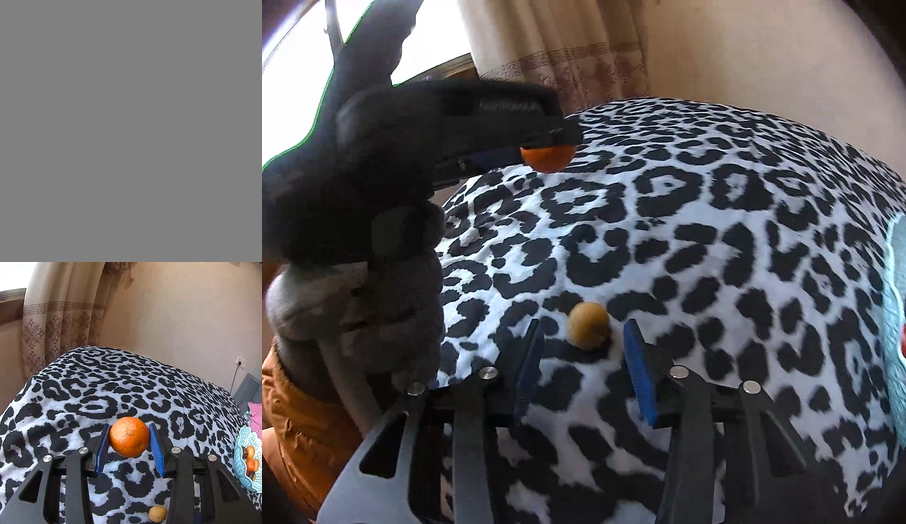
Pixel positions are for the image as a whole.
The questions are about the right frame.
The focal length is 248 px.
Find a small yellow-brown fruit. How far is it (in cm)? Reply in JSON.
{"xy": [588, 331], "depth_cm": 13.5}
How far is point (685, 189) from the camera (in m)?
0.211
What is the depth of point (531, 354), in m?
0.095
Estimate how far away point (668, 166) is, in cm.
23.7
